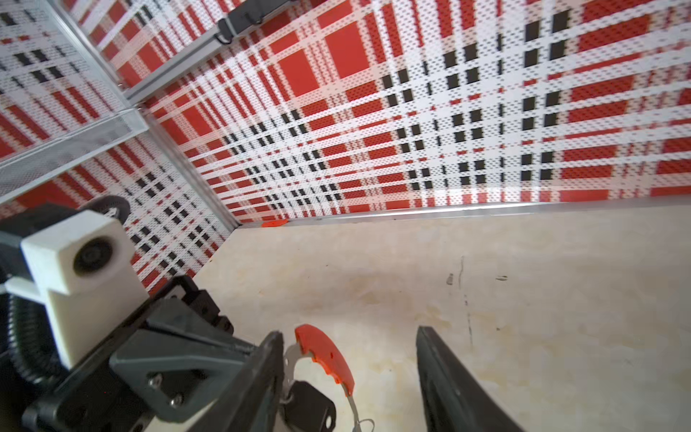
(1) Is the camera more than 63 cm away from the spot at pixel column 570, row 153?
Solution: No.
(2) Can you tell how far the spot at pixel column 467, row 106 is from the camera?
Solution: Approx. 43.6 cm.
(3) Need depth of the spot at pixel column 610, row 310 from the camera.
Solution: Approx. 30.0 cm.
(4) Quick one: the spot at pixel column 405, row 111 nearer the lens than the spot at pixel column 199, row 234?
Solution: Yes.
